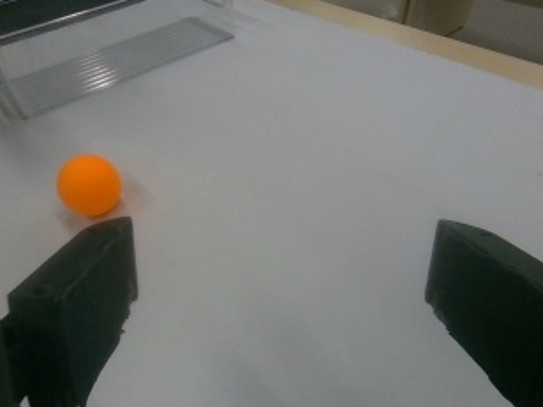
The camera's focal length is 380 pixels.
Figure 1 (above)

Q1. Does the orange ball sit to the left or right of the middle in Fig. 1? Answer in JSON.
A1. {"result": "left"}

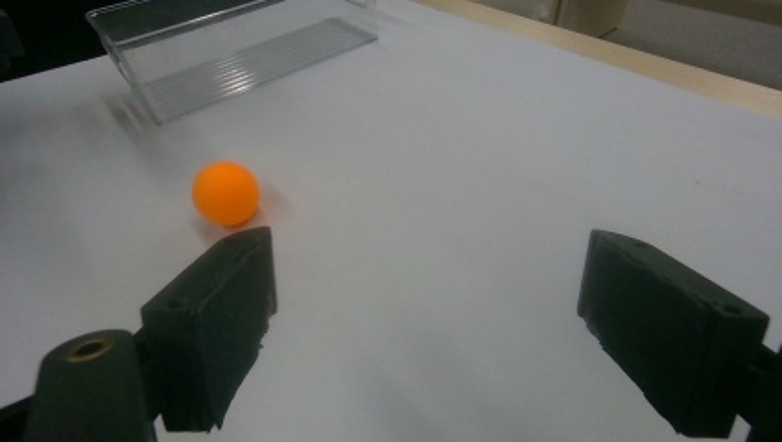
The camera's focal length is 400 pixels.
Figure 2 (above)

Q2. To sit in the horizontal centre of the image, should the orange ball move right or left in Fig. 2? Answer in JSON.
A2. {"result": "right"}

